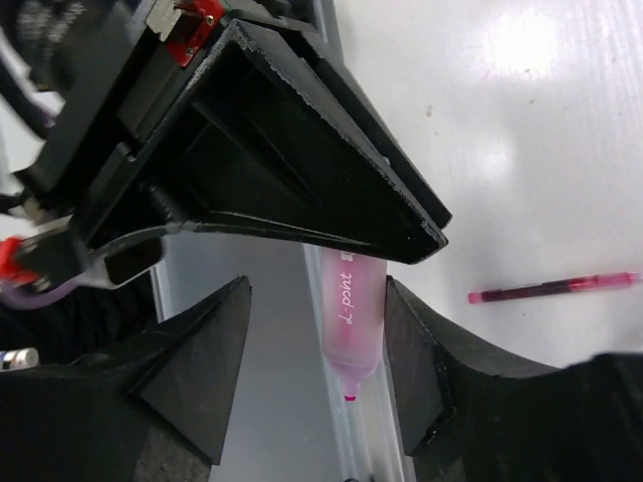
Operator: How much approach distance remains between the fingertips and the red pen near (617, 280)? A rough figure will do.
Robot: That'd be 61 mm.
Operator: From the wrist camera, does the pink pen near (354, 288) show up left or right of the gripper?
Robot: Easy: right.
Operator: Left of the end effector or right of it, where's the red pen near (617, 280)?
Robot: Right, I think.
